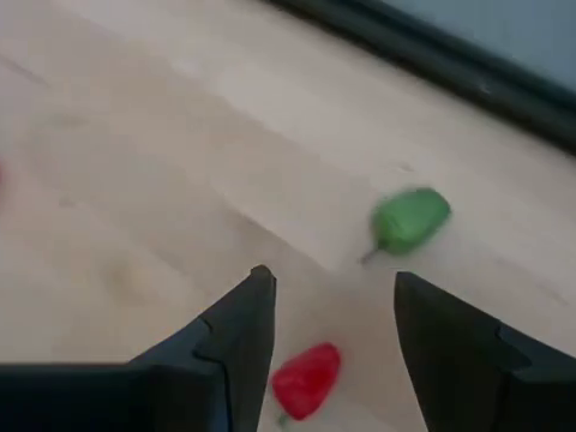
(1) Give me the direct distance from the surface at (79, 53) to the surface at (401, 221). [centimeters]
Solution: Approximately 23.2 cm.
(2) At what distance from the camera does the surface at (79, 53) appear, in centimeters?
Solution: Roughly 25.7 cm.
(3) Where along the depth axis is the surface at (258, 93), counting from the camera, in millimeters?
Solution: Its depth is about 222 mm.
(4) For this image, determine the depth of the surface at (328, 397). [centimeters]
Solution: The depth is 19.1 cm.
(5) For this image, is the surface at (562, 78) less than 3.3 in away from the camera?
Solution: no
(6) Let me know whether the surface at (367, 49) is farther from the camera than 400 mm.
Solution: no
